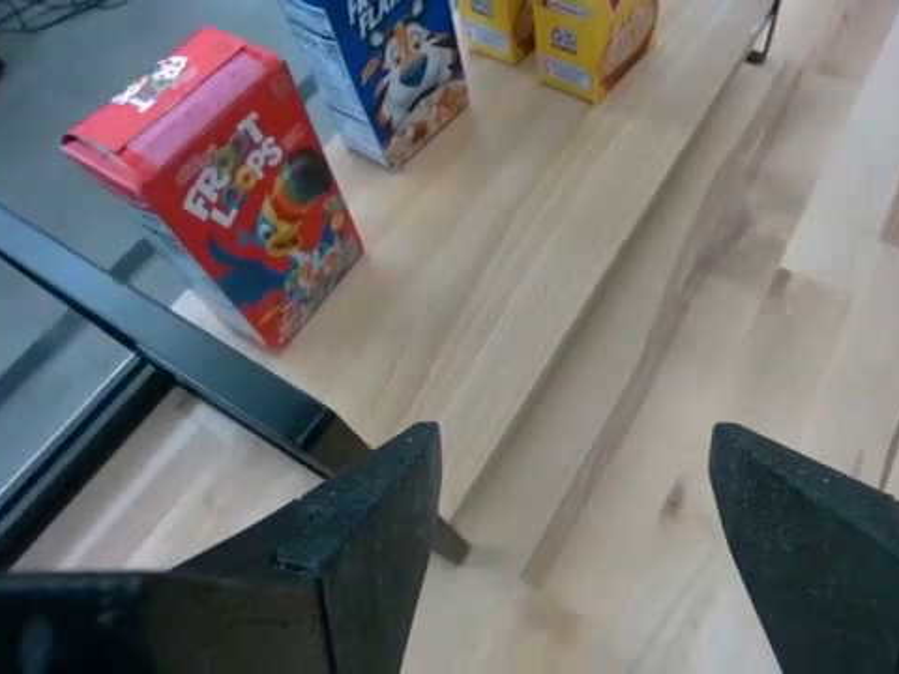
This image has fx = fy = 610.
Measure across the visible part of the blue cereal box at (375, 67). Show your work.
Physical size ≈ 8.1 cm
Edge pixels: (319, 92), (454, 33)
Size in the image = sqrt((454 - 319)^2 + (92 - 33)^2) = 147 px
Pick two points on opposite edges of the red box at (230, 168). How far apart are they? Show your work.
Physical size ≈ 12.1 cm
Edge pixels: (144, 75), (335, 281)
Size in the image = sqrt((335 - 144)^2 + (281 - 75)^2) = 281 px
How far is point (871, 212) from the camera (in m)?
0.363
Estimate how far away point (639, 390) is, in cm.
32.2
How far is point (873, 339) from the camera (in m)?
0.323
